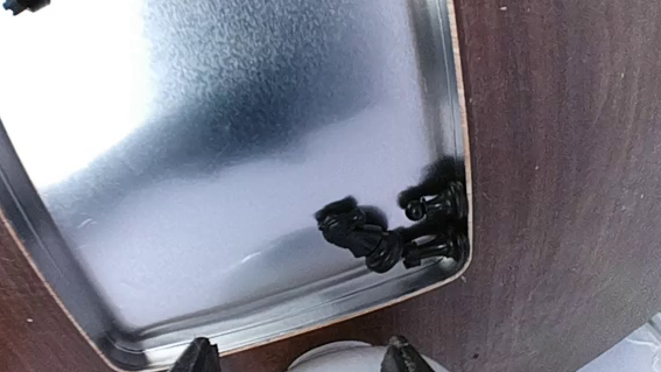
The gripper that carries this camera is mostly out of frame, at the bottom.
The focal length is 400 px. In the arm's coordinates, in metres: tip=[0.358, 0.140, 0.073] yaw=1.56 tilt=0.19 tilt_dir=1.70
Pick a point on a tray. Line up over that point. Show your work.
Tray: pixel (219, 77)
Going straight down, the gripper lands at: (269, 227)
Error right in the image ≈ -0.014 m
Error up in the image ≈ 0.059 m
Image right, in the arm's axes = (cos(yaw), sin(yaw)) = (cos(1.56), sin(1.56)) = (0.011, 1.000)
Image up, in the arm's axes = (-sin(yaw), cos(yaw)) = (-1.000, 0.011)
Move = error right × image right + error up × image up = -0.014 × (0.011, 1.000) + 0.059 × (-1.000, 0.011) = (-0.059, -0.013) m
New position = tip + move = (0.358, 0.140) + (-0.059, -0.013) = (0.299, 0.127) m
Distance to move = √((-0.059)² + (-0.013)²) = 0.060 m
Lined up before the move (within 0.02 m)? 0.060 ≥ 0.02, so no
